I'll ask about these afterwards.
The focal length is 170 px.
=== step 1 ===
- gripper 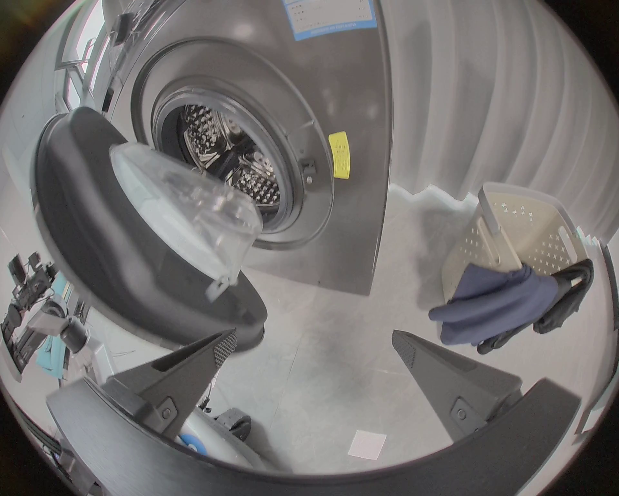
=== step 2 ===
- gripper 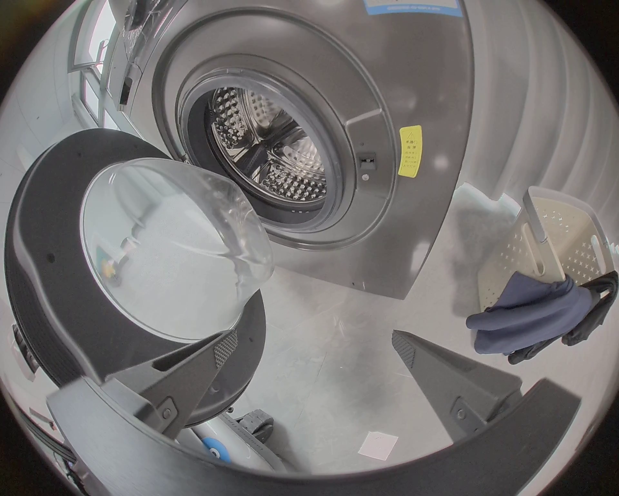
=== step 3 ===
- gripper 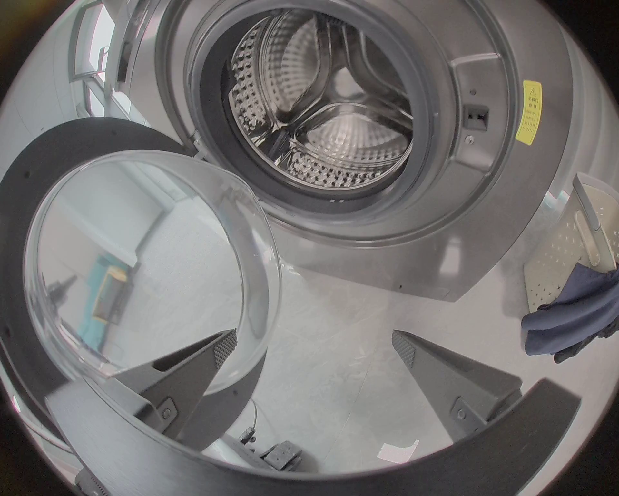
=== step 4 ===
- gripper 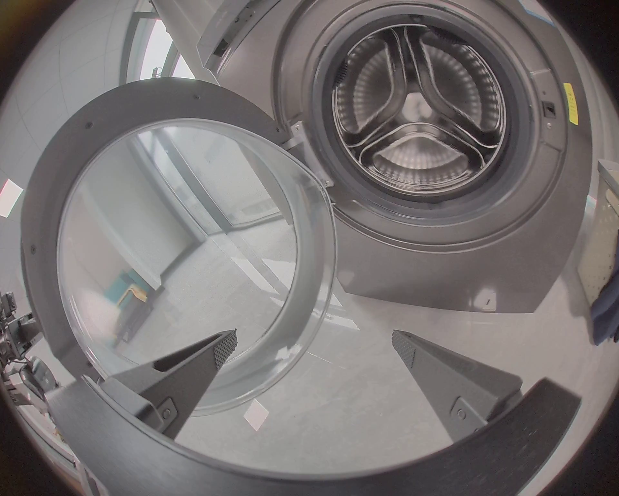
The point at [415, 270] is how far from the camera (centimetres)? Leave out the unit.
34.1
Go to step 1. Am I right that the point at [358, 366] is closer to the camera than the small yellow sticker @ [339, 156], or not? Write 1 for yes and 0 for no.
0
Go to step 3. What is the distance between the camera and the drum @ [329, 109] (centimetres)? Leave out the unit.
36.8
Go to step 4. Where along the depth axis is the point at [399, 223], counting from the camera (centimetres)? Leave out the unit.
29.1
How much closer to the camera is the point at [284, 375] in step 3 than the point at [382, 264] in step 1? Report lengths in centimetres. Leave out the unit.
14.2
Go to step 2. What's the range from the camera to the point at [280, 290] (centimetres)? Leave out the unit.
66.3
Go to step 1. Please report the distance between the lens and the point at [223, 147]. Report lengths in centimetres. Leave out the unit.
53.6
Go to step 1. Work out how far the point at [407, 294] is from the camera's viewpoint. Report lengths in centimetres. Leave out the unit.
51.3
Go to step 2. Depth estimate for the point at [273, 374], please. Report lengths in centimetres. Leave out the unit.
48.6
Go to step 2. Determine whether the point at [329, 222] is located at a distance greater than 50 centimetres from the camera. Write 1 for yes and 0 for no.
0
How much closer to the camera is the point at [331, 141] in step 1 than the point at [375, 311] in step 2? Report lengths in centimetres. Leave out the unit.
34.0
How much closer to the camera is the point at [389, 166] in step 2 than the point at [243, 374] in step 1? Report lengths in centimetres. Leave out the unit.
32.3
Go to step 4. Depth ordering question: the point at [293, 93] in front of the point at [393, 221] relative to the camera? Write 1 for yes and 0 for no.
1
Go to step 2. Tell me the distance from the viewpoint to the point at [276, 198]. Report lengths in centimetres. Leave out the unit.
42.7
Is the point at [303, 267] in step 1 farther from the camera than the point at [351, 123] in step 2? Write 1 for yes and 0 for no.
1
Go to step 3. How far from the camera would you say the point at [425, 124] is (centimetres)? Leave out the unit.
10.6
